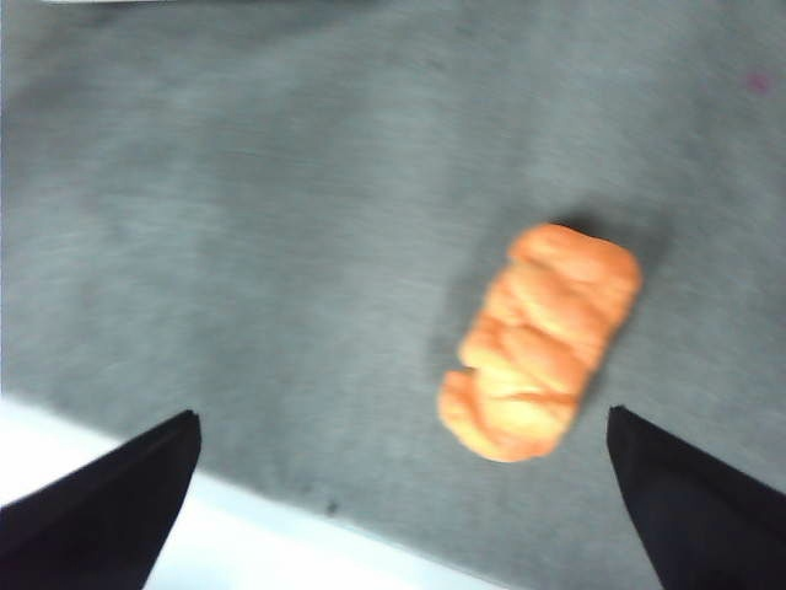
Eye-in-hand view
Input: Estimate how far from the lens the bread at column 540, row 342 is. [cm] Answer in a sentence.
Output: The distance between the lens and the bread at column 540, row 342 is 23.1 cm.
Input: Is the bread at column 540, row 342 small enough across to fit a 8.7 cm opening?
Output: Yes
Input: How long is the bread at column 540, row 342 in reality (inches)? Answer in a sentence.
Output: Based on the photo, the length of the bread at column 540, row 342 is estimated at 4.2 in.
